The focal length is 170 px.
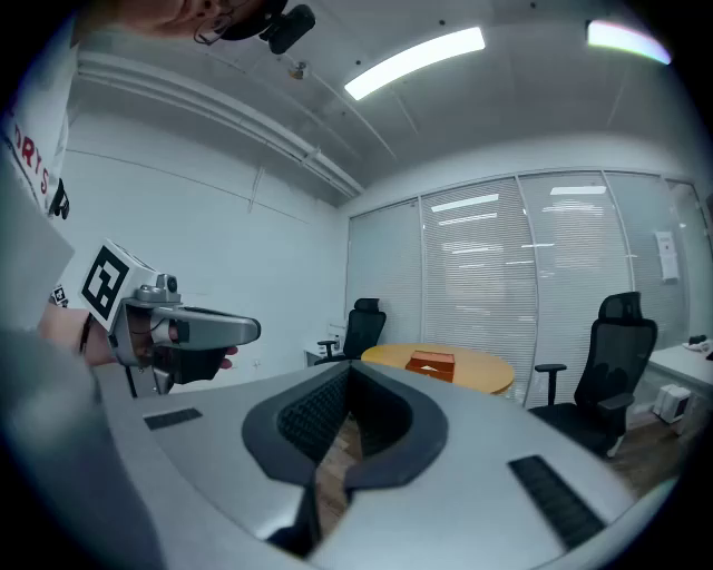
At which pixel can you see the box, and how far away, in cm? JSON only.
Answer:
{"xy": [431, 364], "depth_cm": 84.5}

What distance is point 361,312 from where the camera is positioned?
2.02 m

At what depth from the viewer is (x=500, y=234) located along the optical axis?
50.83 inches

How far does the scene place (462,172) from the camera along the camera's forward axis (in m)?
1.55

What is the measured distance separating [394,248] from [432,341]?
114.9cm

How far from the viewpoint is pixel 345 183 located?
2324 mm

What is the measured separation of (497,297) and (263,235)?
252.1 centimetres

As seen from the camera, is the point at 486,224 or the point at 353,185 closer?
the point at 486,224

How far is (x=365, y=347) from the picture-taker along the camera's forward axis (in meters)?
1.79

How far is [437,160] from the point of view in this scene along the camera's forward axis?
1.75m

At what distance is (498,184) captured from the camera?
4.256 ft

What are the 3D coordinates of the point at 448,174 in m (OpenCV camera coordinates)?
(1.088, -1.265, 1.656)

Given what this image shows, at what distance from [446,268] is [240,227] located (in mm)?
2235

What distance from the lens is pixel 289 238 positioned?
203.9 centimetres

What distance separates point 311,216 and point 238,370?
7.099 ft

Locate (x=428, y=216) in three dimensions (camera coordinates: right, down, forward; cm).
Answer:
(82.4, -74.0, 178.2)

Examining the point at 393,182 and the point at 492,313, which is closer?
the point at 492,313

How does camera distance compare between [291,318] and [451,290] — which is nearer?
[451,290]
